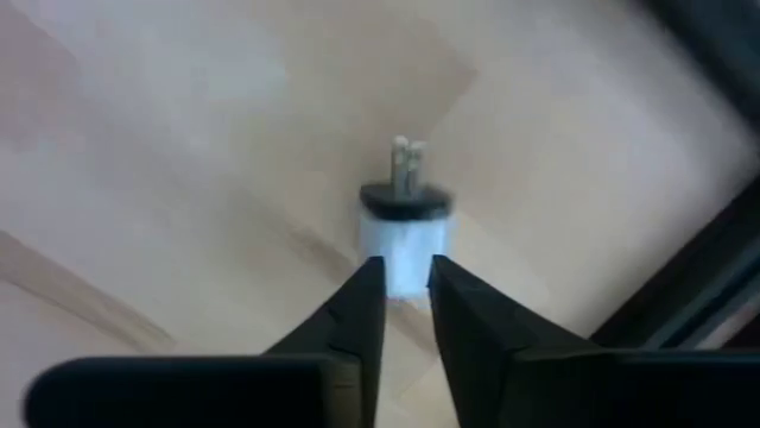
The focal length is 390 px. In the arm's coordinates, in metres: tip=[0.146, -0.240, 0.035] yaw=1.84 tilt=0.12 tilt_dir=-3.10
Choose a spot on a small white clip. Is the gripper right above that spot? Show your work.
Small white clip: at (406, 239)
Where the gripper would land: (409, 255)
Error right in the image: about -0.002 m
Error up in the image: about 0.006 m
Image right, in the arm's axes = (cos(yaw), sin(yaw)) = (cos(1.84), sin(1.84)) = (-0.266, 0.964)
Image up, in the arm's axes = (-sin(yaw), cos(yaw)) = (-0.964, -0.266)
Move = error right * image right + error up * image up = -0.002 * (-0.266, 0.964) + 0.006 * (-0.964, -0.266) = (-0.005, -0.004) m
New position = tip + move = (0.146, -0.240) + (-0.005, -0.004) = (0.141, -0.244) m
Length of the move = sqrt((-0.005)^2 + (-0.004)^2) = 0.006 m
Lined up (within 0.02 m)? 0.006 < 0.02, so yes
